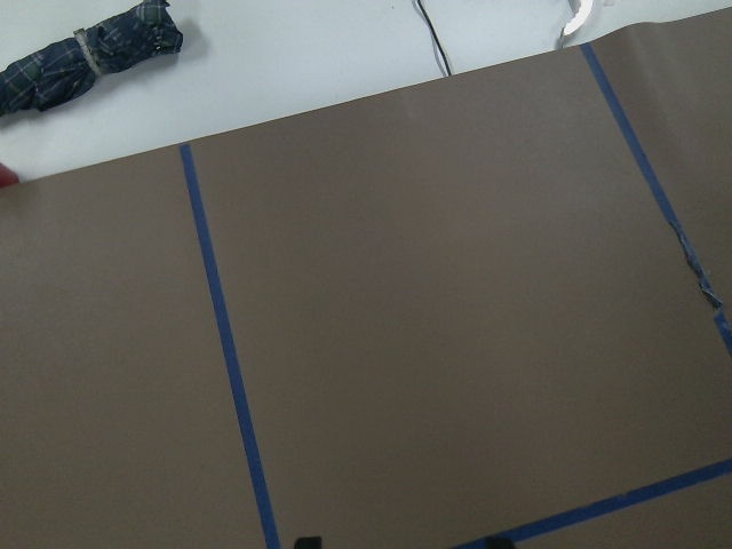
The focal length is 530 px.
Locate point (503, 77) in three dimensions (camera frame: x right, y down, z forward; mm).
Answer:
(128, -187, 496)

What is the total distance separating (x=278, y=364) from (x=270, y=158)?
184 millimetres

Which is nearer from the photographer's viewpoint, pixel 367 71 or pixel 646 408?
pixel 646 408

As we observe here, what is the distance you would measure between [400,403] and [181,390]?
0.565 ft

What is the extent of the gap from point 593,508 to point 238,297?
0.309m

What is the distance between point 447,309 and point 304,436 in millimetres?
150

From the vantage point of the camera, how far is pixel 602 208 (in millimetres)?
455

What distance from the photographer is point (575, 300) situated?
43.1cm

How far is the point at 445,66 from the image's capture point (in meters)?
0.552

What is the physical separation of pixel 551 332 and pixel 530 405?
0.061 metres

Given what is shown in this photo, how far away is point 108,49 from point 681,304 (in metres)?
0.589

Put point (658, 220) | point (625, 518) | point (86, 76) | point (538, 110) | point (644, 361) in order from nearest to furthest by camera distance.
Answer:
point (625, 518) < point (644, 361) < point (658, 220) < point (538, 110) < point (86, 76)

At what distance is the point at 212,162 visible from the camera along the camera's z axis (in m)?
0.477

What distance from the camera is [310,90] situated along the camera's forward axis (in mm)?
546

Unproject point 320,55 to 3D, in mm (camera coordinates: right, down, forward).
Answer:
(-48, -234, 561)

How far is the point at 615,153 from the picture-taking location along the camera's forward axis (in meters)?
0.470

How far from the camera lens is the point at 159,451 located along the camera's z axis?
0.404 metres

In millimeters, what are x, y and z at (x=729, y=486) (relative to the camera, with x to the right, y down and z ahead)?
(265, 153, 387)

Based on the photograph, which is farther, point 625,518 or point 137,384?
point 137,384

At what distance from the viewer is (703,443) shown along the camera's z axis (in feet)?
1.298

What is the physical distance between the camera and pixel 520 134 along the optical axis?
47.7 cm

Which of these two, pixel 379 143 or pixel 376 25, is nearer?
pixel 379 143

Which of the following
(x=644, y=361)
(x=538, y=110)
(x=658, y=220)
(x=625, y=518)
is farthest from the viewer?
(x=538, y=110)
